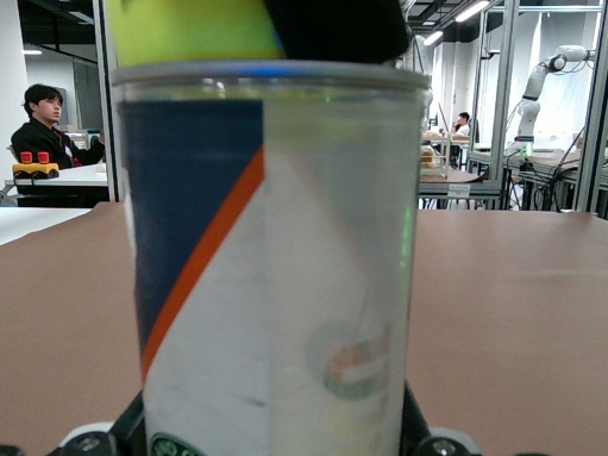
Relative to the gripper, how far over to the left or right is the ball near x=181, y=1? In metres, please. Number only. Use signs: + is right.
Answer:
-0.012
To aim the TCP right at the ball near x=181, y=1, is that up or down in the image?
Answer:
up
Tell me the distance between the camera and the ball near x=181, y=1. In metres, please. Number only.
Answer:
0.082
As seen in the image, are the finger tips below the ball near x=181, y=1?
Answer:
yes
